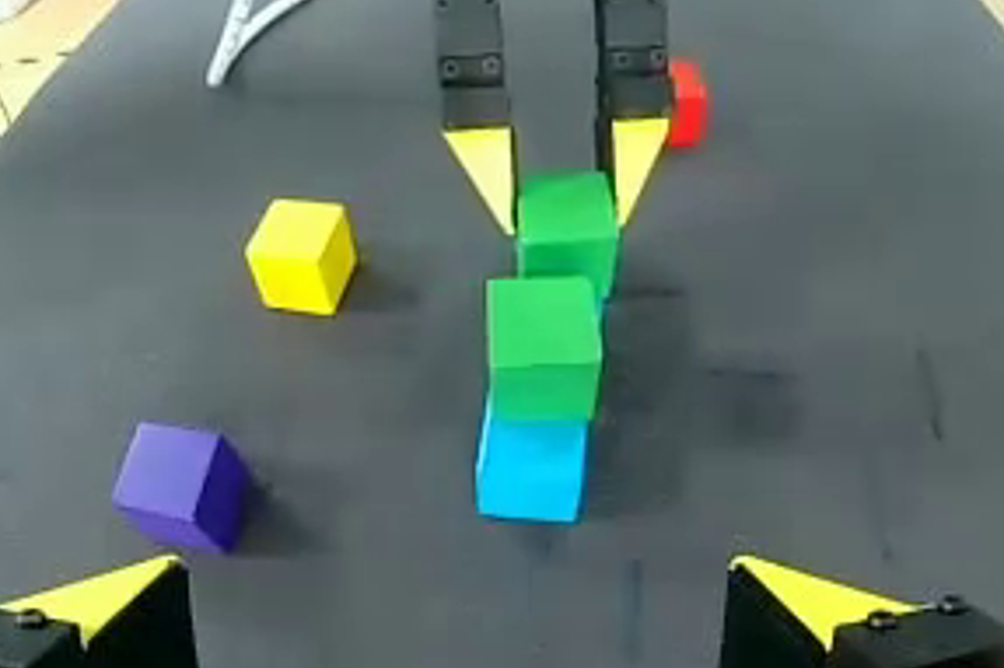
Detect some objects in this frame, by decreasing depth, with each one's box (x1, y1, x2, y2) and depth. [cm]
- red cube: [665, 59, 710, 150], 32.4 cm
- yellow cube: [245, 199, 357, 315], 26.0 cm
- green cube: [518, 171, 619, 301], 22.2 cm
- blue cube: [476, 406, 588, 525], 20.9 cm
- purple cube: [112, 423, 252, 553], 20.1 cm
- green cube: [486, 276, 602, 423], 19.5 cm

